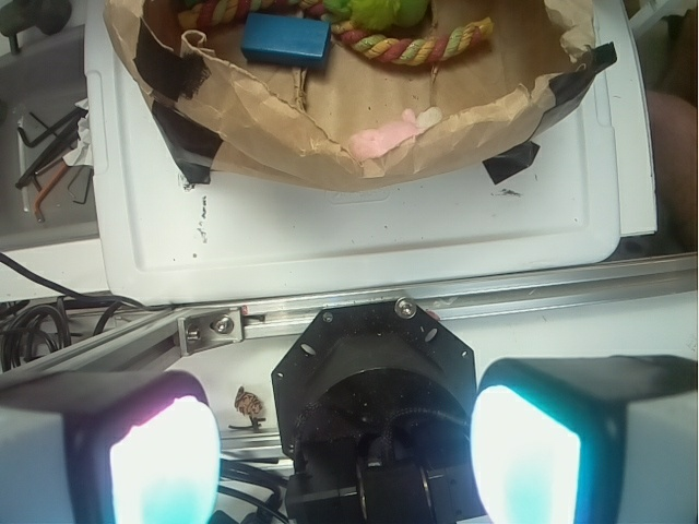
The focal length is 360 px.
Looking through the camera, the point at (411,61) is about twenty-seven centimetres away.
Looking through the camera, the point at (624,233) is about twenty-eight centimetres away.
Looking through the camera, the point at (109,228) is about twenty-eight centimetres away.
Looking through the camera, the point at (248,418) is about twenty-eight centimetres away.
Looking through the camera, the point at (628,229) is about twenty-eight centimetres away.
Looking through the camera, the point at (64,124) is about thirty-eight centimetres away.
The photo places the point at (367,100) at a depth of twenty-eight centimetres.
